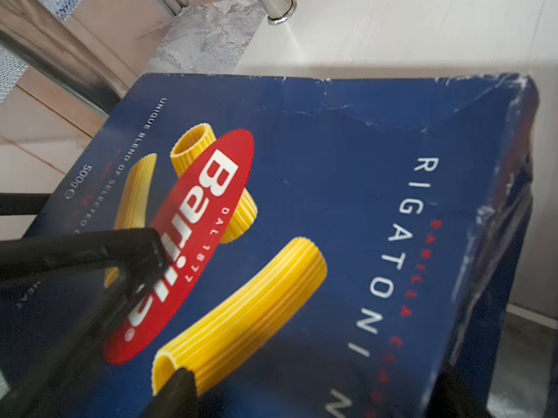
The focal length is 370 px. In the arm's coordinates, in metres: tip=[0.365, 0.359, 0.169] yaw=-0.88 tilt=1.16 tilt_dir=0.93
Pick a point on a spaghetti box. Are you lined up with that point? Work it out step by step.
Spaghetti box: at (333, 201)
Going straight down, the gripper lands at: (299, 386)
Error right in the picture: about 0.016 m
Error up in the picture: about 0.043 m
Picture right, in the arm's axes = (cos(yaw), sin(yaw)) = (cos(-0.88), sin(-0.88)) = (0.637, -0.771)
Picture up, in the arm's axes = (-sin(yaw), cos(yaw)) = (0.771, 0.637)
Move = error right * picture right + error up * picture up = 0.016 * (0.637, -0.771) + 0.043 * (0.771, 0.637) = (0.043, 0.015) m
Target = tip + move = (0.365, 0.359) + (0.043, 0.015) = (0.408, 0.374) m
Length of the move = sqrt(0.043^2 + 0.015^2) = 0.046 m
Lined up (within 0.02 m)? 0.046 >= 0.02, so no
